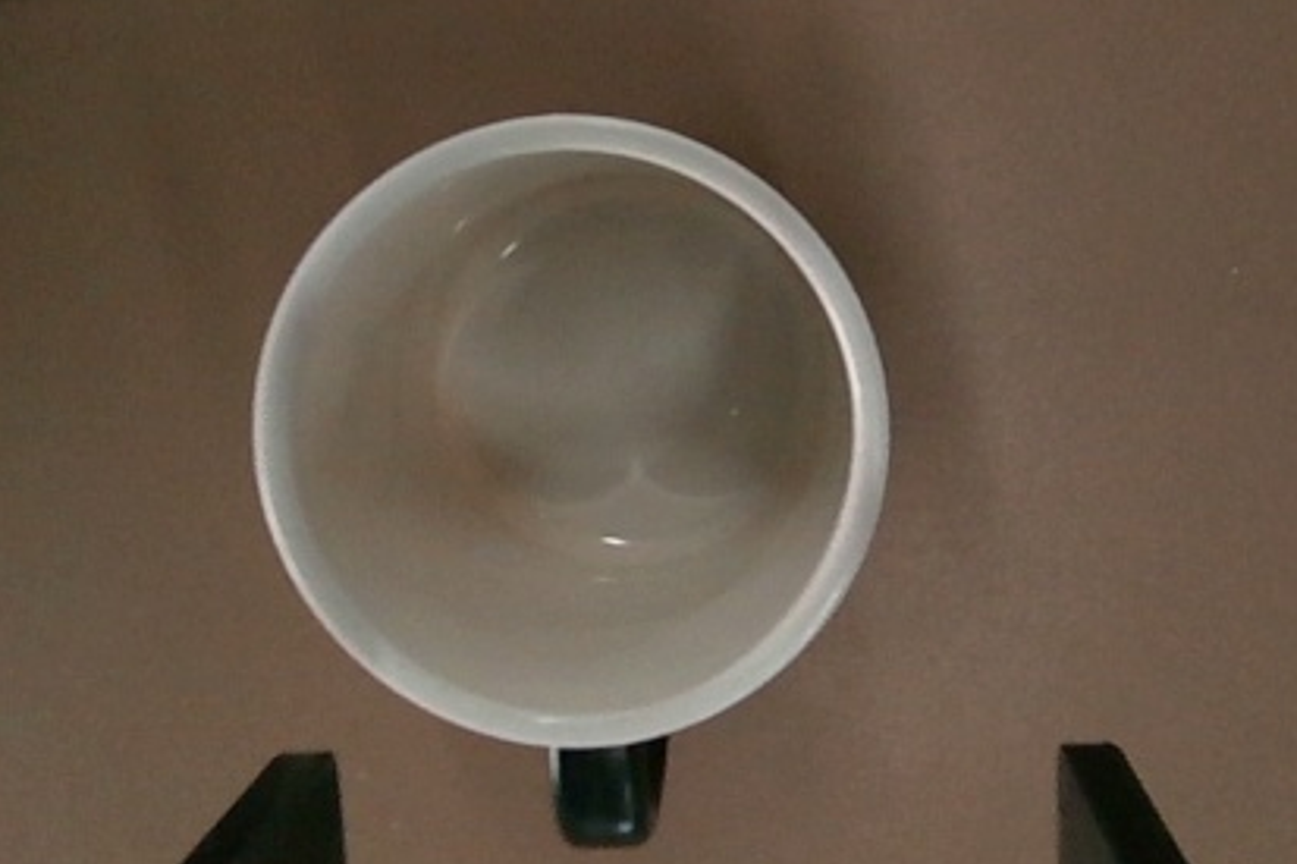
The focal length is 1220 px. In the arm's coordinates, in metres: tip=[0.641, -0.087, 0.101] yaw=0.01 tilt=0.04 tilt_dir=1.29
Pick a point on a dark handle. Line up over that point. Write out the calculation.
Dark handle: pixel (604, 787)
Going straight down, the gripper lands at: (710, 694)
Gap right in the picture ≈ -0.019 m
Gap up in the picture ≈ -0.024 m
Picture right, in the arm's axes = (cos(yaw), sin(yaw)) = (cos(0.01), sin(0.01)) = (1.000, 0.010)
Picture up, in the arm's axes = (-sin(yaw), cos(yaw)) = (-0.010, 1.000)
Move = gap right * picture right + gap up * picture up = -0.019 * (1.000, 0.010) + (-0.024) * (-0.010, 1.000) = (-0.019, -0.024) m
Goal = tip + move = (0.641, -0.087) + (-0.019, -0.024) = (0.622, -0.111) m
Distance to move = sqrt((-0.019)^2 + (-0.024)^2) = 0.031 m
Already lined up (within 0.02 m)? 0.031 >= 0.02, so no
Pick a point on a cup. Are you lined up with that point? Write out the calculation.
Cup: pixel (569, 403)
Going straight down, the gripper lands at: (710, 694)
Gap right in the picture ≈ -0.034 m
Gap up in the picture ≈ 0.034 m
Picture right, in the arm's axes = (cos(yaw), sin(yaw)) = (cos(0.01), sin(0.01)) = (1.000, 0.010)
Picture up, in the arm's axes = (-sin(yaw), cos(yaw)) = (-0.010, 1.000)
Move = gap right * picture right + gap up * picture up = -0.034 * (1.000, 0.010) + 0.034 * (-0.010, 1.000) = (-0.034, 0.034) m
Goal = tip + move = (0.641, -0.087) + (-0.034, 0.034) = (0.607, -0.053) m
Distance to move = sqrt((-0.034)^2 + 0.034^2) = 0.048 m
Lined up (within 0.02 m)? 0.048 >= 0.02, so no
